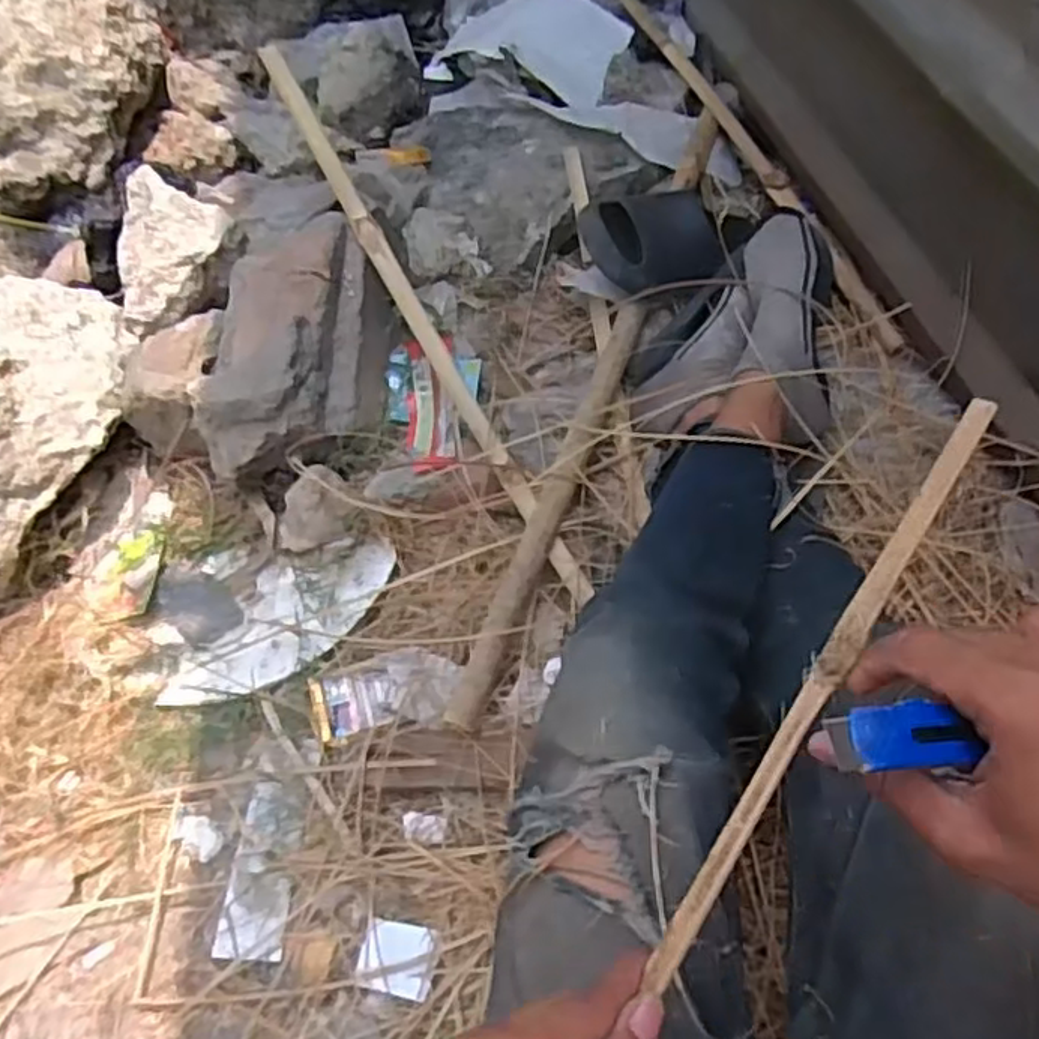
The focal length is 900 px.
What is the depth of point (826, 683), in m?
0.379
